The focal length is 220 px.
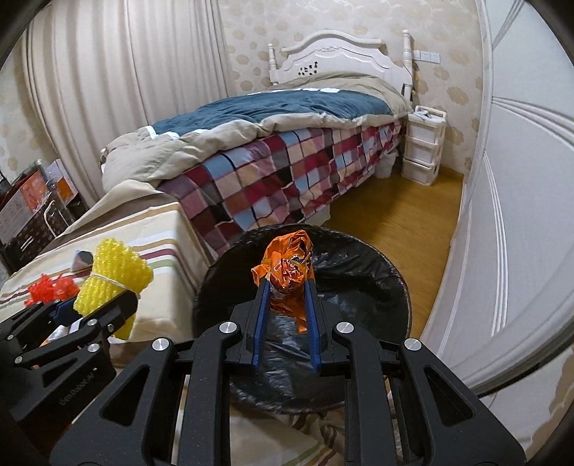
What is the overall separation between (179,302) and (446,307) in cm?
69.5

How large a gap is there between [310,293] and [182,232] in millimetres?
256

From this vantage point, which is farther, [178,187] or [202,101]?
[202,101]

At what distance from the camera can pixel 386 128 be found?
1.19 metres

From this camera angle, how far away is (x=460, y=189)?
4.578 feet

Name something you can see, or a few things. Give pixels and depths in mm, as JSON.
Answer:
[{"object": "orange wrapper", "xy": [287, 269], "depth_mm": 122}]

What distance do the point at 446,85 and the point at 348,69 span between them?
2.945 feet

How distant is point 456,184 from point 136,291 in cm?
208.2

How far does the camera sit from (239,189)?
0.58 meters

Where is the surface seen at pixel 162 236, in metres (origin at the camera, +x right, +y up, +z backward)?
(-0.169, -0.006, -0.265)

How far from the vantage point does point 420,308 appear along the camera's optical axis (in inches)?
30.06

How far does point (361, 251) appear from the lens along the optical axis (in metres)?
0.31

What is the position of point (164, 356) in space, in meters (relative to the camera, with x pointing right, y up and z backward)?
(-0.042, -0.042, -0.057)

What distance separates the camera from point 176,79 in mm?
1559

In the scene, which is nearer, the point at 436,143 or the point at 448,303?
the point at 448,303

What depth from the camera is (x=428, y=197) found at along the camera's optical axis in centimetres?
134.7

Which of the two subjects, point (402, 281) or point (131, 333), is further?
point (402, 281)

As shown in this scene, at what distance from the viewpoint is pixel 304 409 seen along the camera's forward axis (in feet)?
0.50
